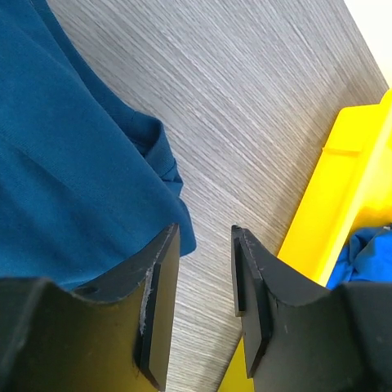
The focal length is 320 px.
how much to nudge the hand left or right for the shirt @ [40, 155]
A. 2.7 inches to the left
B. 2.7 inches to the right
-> A. 2.7 inches to the left
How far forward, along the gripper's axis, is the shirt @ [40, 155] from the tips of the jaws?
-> 0.5 inches
